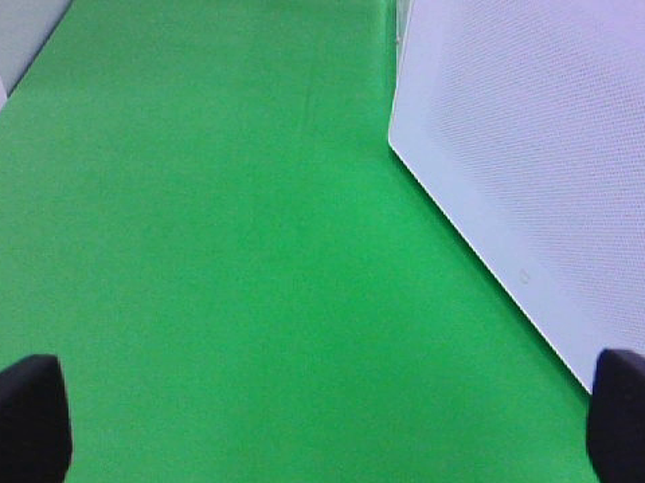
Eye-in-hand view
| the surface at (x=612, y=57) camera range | 11.8in |
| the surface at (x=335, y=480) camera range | 14.6in |
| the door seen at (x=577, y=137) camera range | 13.3in |
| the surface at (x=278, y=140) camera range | 21.8in |
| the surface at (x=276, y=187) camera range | 20.4in |
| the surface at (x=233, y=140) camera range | 21.8in |
